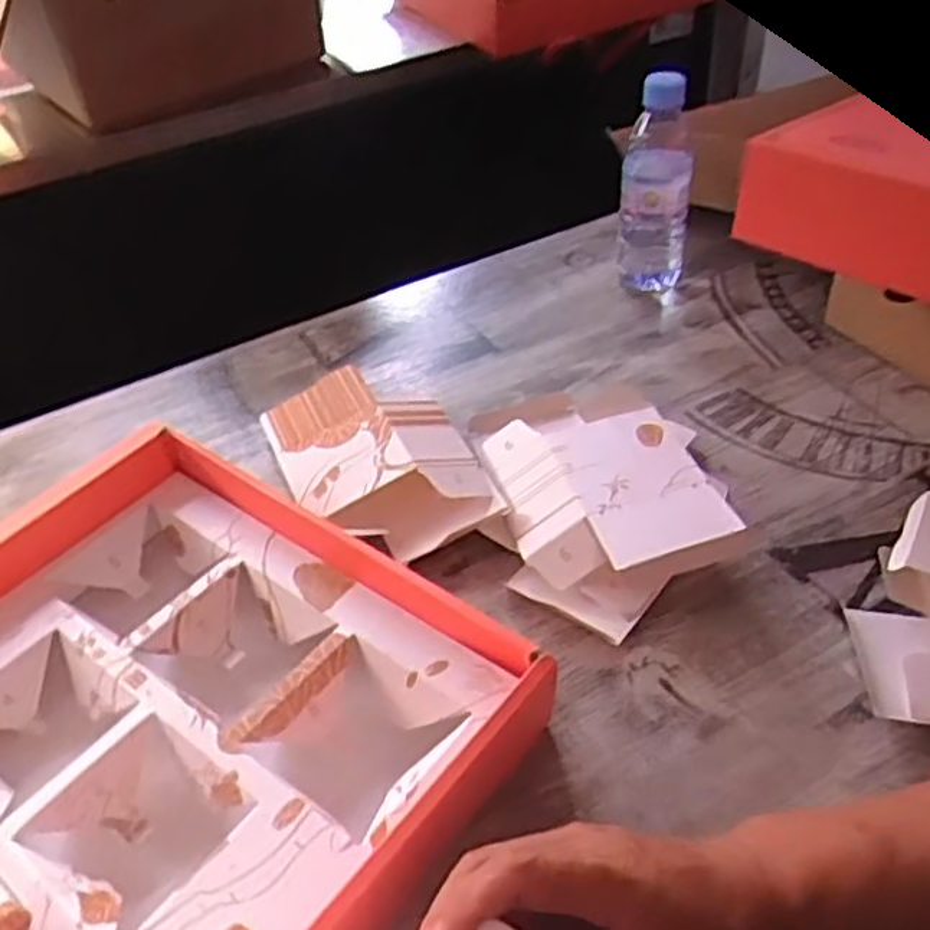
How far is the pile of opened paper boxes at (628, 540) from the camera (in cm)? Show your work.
Edges: (501, 528), (747, 528)
True span: about 16.3 cm
Span in the image = 747 - 501 = 246 px
Focal length: about 910 px
Depth = focal length * true span / span in the image = 910 * 16.3 / 246 = 60.3 cm
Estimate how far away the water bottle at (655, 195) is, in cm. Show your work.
Edges: (664, 70), (649, 293)
True span: about 19.3 cm
Span in the image = sqrt((664 - 649)^2 + (293 - 70)^2) = 224 px
Depth = focal length * true span / span in the image = 910 * 19.3 / 224 = 78.4 cm
